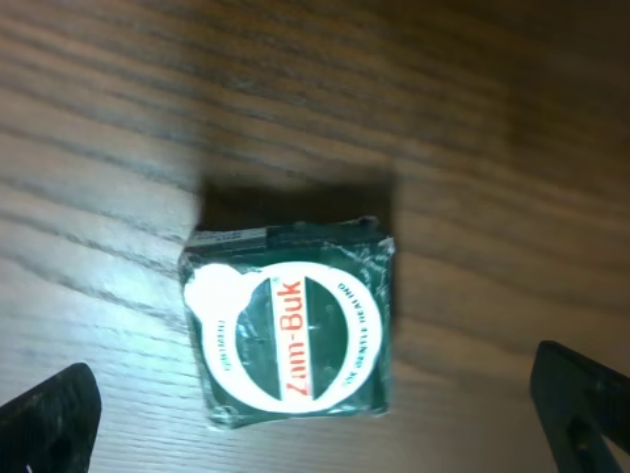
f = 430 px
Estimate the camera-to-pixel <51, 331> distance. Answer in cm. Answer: 14.8 centimetres
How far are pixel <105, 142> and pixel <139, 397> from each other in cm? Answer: 9.7 centimetres
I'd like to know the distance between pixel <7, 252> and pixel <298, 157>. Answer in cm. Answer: 10.1 centimetres
